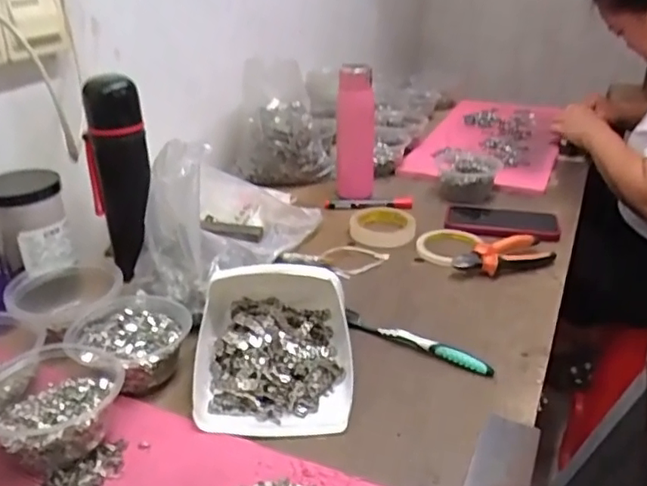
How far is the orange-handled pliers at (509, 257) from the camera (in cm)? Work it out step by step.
Edges: (452, 265), (555, 255)
Actual size across the line of sight ≈ 14.0 cm
Apparent size = √((555 − 452)² + (265 − 255)²) = 103 px
Focal length ≈ 590 px
Depth = focal length × actual size / apparent size = 590 × 14.0 / 103 = 80.2 cm
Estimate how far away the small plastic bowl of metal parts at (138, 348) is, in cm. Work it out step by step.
Edges: (96, 308), (173, 375)
Actual size across the line of sight ≈ 10.4 cm
Apparent size = √((173 − 96)² + (375 − 308)²) = 102 px
Depth = focal length × actual size / apparent size = 590 × 10.4 / 102 = 60.2 cm
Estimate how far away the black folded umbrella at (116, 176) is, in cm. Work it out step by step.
Edges: (95, 75), (130, 280)
Actual size across the line of sight ≈ 25.8 cm
Apparent size = √((130 − 95)² + (280 − 75)²) = 208 px
Depth = focal length × actual size / apparent size = 590 × 25.8 / 208 = 73.2 cm
